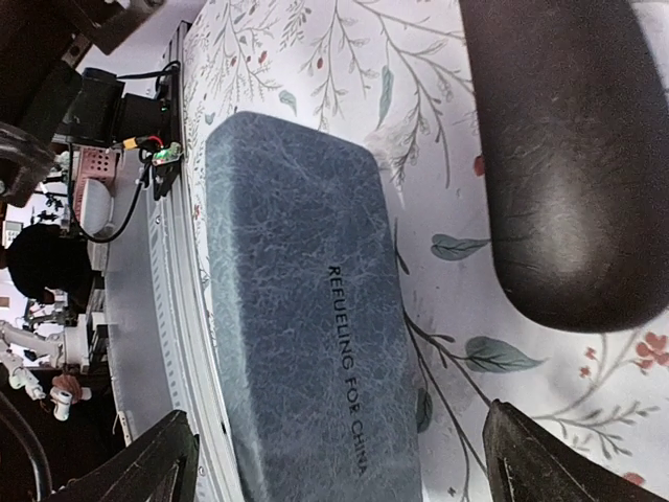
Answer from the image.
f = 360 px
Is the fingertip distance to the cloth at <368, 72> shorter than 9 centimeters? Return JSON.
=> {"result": false}
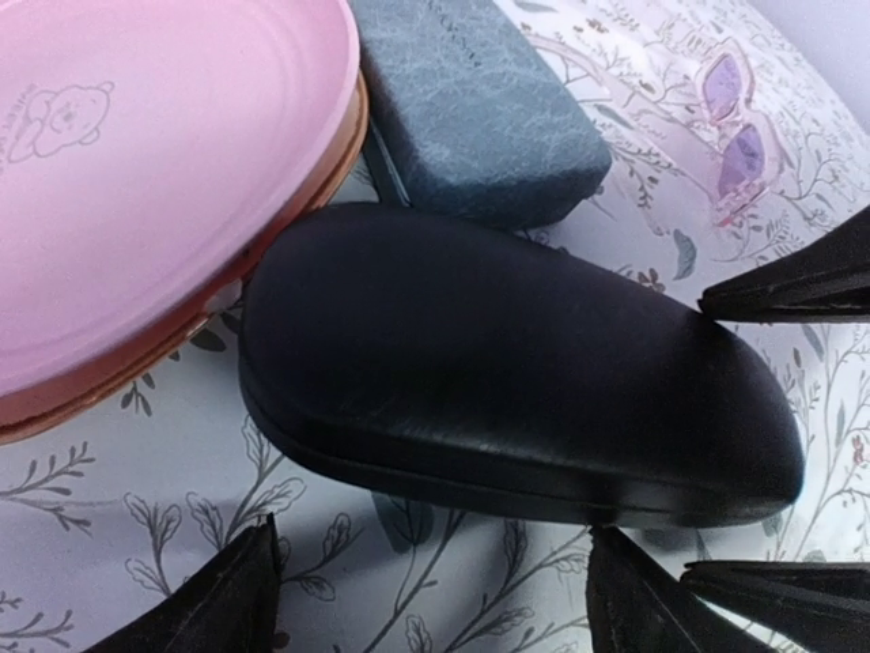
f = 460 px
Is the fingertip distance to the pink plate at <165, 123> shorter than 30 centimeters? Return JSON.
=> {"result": true}
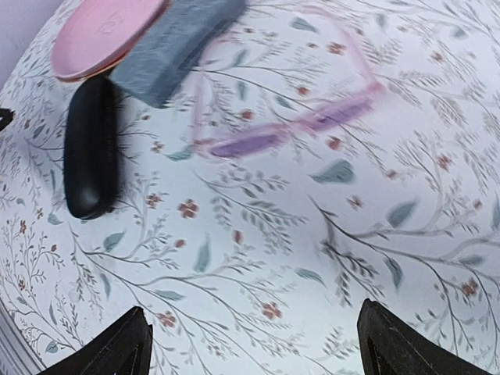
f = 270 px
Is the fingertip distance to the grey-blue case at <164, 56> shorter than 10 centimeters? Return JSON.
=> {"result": false}
